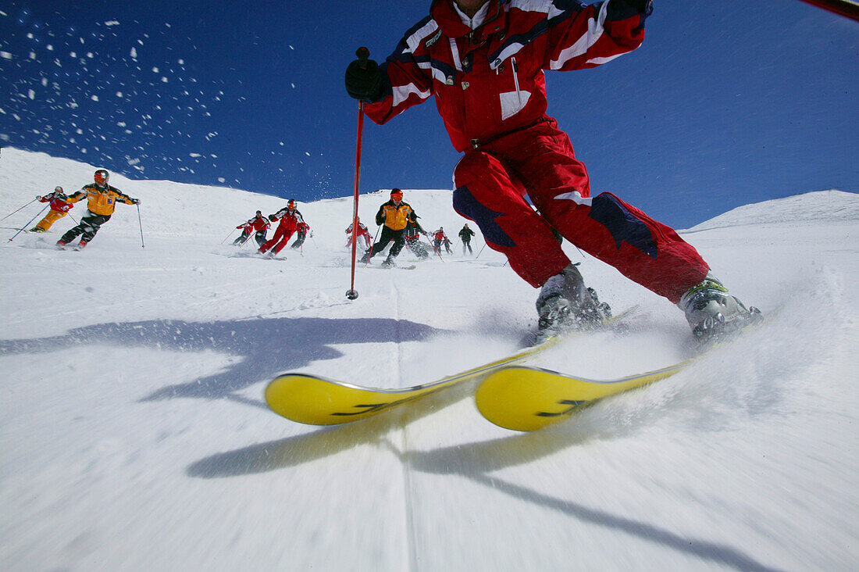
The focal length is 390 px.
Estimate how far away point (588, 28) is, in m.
1.407
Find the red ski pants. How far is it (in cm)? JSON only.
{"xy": [564, 212], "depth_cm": 144.3}
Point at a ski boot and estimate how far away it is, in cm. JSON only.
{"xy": [714, 310], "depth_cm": 115.3}
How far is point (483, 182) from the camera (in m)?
1.538
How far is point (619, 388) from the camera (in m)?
0.860
